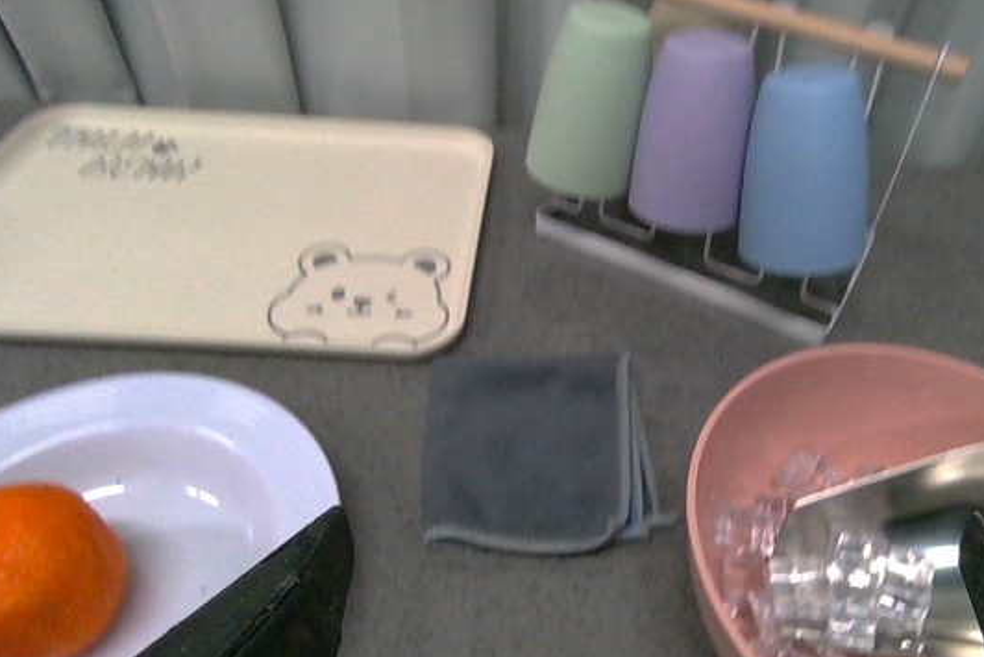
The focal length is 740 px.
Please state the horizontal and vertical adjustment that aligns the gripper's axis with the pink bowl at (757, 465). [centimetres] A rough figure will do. Aligning the claw with the pink bowl at (757, 465) in the end effector's frame takes 8 cm to the right and 16 cm down.
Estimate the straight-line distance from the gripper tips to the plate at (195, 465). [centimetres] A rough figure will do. The straight-line distance between the gripper tips and the plate at (195, 465) is 36 cm.
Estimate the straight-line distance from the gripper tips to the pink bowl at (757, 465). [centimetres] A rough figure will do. The straight-line distance between the gripper tips and the pink bowl at (757, 465) is 28 cm.
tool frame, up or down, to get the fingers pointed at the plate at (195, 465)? In the tool frame, pointing straight at the plate at (195, 465) requires the gripper to move down.
